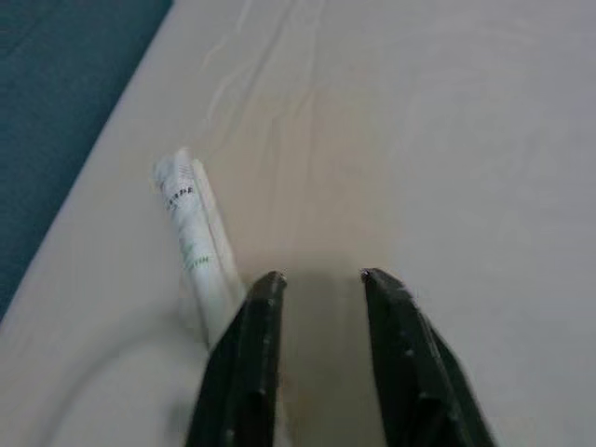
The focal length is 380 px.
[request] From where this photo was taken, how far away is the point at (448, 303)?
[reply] 10.8 cm
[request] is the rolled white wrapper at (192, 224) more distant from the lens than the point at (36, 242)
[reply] No
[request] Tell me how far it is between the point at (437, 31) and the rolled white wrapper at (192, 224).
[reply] 13.4 cm
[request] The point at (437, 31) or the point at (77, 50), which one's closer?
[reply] The point at (437, 31)
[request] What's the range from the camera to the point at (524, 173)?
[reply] 11.9 cm
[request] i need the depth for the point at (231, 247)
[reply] 14.6 cm
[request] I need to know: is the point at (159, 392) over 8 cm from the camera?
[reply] Yes
